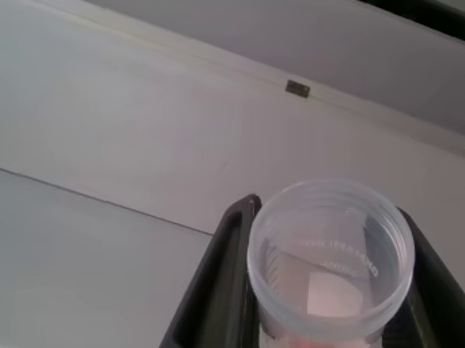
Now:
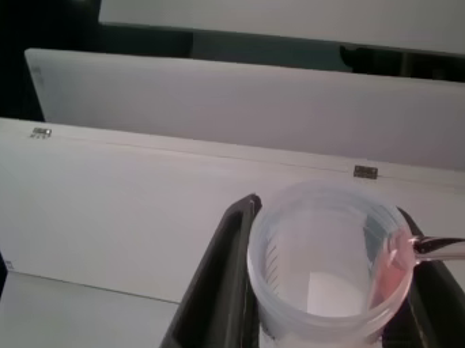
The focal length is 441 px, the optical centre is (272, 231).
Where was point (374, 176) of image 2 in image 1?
[305, 94]
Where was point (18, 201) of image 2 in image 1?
out of view
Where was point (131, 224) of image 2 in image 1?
[31, 97]
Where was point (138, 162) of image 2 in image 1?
[47, 24]
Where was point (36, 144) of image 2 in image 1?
out of view
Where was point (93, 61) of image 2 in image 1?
out of view
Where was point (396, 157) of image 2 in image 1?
[326, 80]
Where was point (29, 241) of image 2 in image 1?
out of view
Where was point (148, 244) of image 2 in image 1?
[50, 123]
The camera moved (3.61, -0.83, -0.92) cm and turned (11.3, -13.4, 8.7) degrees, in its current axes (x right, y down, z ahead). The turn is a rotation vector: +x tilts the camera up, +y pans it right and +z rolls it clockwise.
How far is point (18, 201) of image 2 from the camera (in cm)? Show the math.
In image 1: out of view, so can't triangulate
Estimated depth ≈ 99.8 cm
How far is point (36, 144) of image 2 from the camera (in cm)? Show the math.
In image 1: out of view, so can't triangulate
Estimated depth ≈ 90.9 cm
